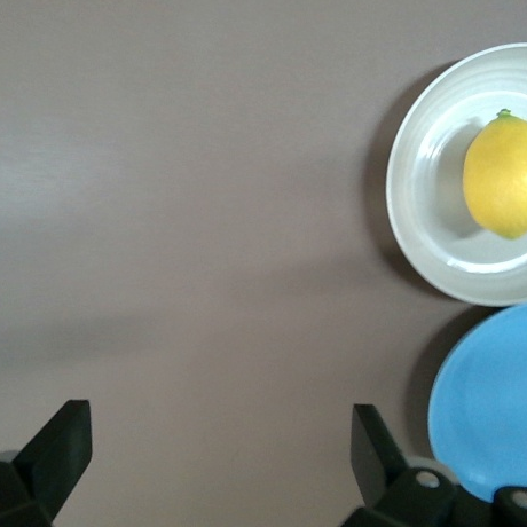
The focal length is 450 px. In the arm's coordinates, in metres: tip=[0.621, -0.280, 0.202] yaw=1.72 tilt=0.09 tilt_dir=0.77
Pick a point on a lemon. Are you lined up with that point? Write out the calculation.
Lemon: pixel (514, 168)
Spot straight below the gripper: (224, 294)
Error right in the picture ~ 0.197 m
Error up in the picture ~ 0.096 m
Picture right, in the arm's axes = (cos(yaw), sin(yaw)) = (cos(1.72), sin(1.72)) = (-0.149, 0.989)
Picture up, in the arm's axes = (-sin(yaw), cos(yaw)) = (-0.989, -0.149)
Move = error right * picture right + error up * picture up = 0.197 * (-0.149, 0.989) + 0.096 * (-0.989, -0.149) = (-0.124, 0.181) m
Target = tip + move = (0.621, -0.280) + (-0.124, 0.181) = (0.497, -0.099) m
Distance to move = sqrt((-0.124)**2 + 0.181**2) = 0.219 m
Lined up (within 0.02 m)? 0.219 >= 0.02, so no
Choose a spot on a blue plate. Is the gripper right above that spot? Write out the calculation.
Blue plate: pixel (522, 398)
Spot straight below the gripper: (224, 294)
Error right in the picture ~ 0.262 m
Error up in the picture ~ -0.104 m
Picture right, in the arm's axes = (cos(yaw), sin(yaw)) = (cos(1.72), sin(1.72)) = (-0.149, 0.989)
Picture up, in the arm's axes = (-sin(yaw), cos(yaw)) = (-0.989, -0.149)
Move = error right * picture right + error up * picture up = 0.262 * (-0.149, 0.989) + (-0.104) * (-0.989, -0.149) = (0.064, 0.275) m
Target = tip + move = (0.621, -0.280) + (0.064, 0.275) = (0.685, -0.005) m
Distance to move = sqrt(0.064**2 + 0.275**2) = 0.282 m
Lined up (within 0.02 m)? 0.282 >= 0.02, so no
